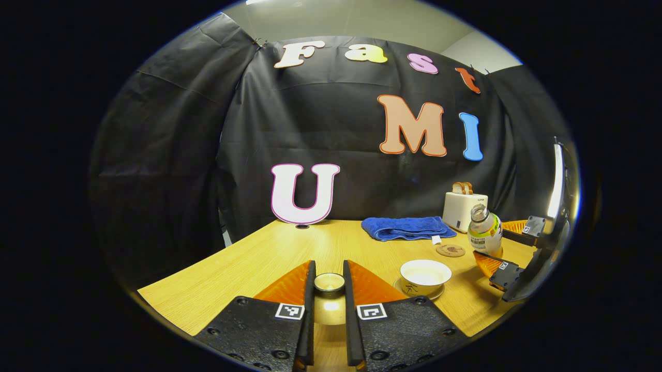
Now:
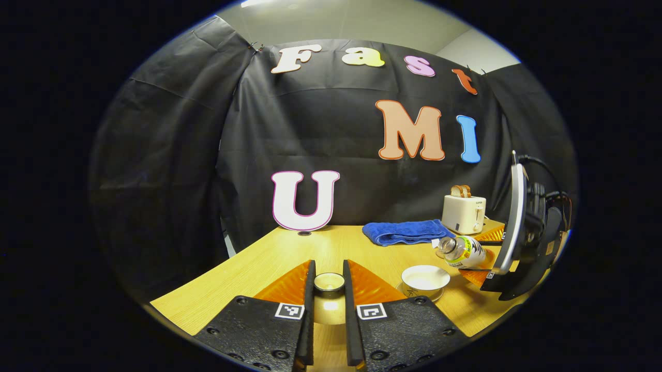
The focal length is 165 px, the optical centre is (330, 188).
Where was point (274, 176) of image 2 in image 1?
[274, 169]
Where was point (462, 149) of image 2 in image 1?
[464, 146]
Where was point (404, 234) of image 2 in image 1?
[404, 230]
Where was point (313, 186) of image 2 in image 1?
[312, 179]
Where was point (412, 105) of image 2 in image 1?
[414, 100]
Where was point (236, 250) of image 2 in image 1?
[232, 241]
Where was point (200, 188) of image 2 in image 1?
[199, 179]
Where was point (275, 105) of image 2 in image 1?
[277, 98]
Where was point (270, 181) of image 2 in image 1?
[269, 173]
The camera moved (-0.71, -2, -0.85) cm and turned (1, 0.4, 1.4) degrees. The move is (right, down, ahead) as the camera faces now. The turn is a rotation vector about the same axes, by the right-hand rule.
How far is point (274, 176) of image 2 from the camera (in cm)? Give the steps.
Match in image 1: (274, 169)
Lens distortion: small
Without the rotation = (274, 169) rotated by (-1, -0.4, -1.4) degrees = (272, 173)
Parallax in y = 173 - 176 = -3 px, too small to triangulate
Depth by eye ≈ 76.2 cm
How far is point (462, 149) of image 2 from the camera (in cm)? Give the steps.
Match in image 1: (464, 146)
Lens distortion: too large to triangulate
Depth by eye ≈ 70.1 cm
